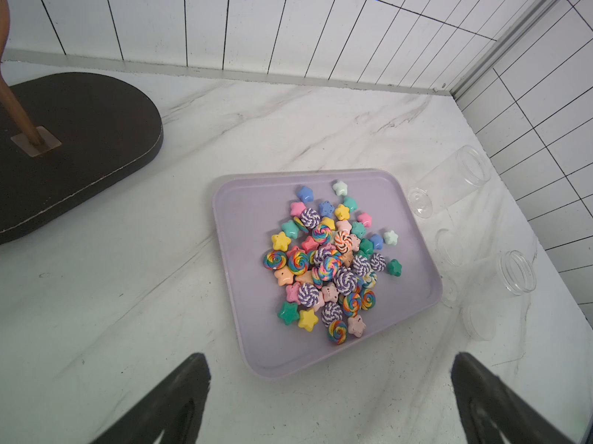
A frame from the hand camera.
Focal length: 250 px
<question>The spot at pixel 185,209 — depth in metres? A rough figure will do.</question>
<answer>0.29 m</answer>
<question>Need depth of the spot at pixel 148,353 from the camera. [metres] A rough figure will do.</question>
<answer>0.23 m</answer>
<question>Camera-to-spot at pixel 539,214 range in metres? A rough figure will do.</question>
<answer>0.59 m</answer>
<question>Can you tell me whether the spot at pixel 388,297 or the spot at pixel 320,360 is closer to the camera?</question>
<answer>the spot at pixel 320,360</answer>
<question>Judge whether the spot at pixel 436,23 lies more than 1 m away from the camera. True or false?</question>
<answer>false</answer>
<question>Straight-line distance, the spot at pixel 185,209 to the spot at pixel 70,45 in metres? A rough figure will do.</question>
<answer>0.23 m</answer>
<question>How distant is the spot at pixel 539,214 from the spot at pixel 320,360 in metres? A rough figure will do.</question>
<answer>0.71 m</answer>
